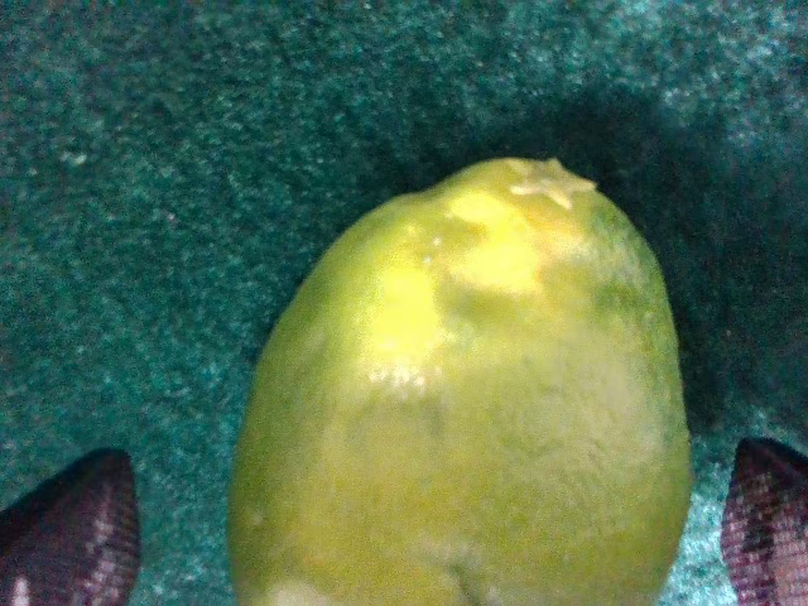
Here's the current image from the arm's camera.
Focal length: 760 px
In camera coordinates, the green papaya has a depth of 3.4 in.
